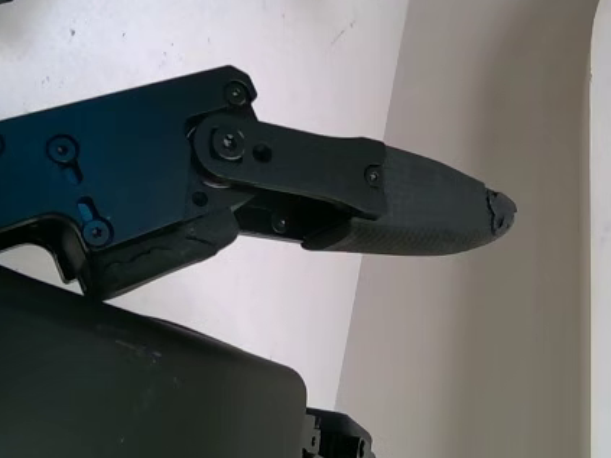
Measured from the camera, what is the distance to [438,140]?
3.411ft

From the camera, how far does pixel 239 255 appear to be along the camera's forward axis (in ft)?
1.332

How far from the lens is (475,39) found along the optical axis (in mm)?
1095

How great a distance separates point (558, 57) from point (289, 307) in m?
0.826

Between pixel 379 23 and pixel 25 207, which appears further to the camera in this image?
pixel 379 23

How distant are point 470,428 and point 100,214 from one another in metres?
0.870

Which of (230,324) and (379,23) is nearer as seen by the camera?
(230,324)

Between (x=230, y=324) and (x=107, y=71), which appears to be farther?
(x=230, y=324)

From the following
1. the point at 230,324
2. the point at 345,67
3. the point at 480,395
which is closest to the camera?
the point at 230,324

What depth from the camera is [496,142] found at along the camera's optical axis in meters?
1.033

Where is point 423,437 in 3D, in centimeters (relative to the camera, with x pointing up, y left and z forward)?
(-30.6, -17.3, 84.8)

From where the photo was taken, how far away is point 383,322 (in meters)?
0.900

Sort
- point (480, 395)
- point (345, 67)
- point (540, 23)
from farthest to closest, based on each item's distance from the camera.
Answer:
point (540, 23) → point (480, 395) → point (345, 67)

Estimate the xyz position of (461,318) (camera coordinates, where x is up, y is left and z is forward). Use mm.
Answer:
(-141, -244, 911)

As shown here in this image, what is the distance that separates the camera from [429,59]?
3.537ft

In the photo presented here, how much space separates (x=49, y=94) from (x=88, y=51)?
34mm

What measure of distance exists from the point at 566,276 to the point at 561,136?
254 mm

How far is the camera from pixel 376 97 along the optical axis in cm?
70.9

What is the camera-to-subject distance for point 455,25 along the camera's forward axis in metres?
1.095

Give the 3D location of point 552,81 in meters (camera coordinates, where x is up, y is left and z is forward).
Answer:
(0.264, -0.441, 1.044)

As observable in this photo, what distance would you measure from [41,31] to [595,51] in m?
0.777

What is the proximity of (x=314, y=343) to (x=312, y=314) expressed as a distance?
0.093ft

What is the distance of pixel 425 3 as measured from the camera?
1.089 meters
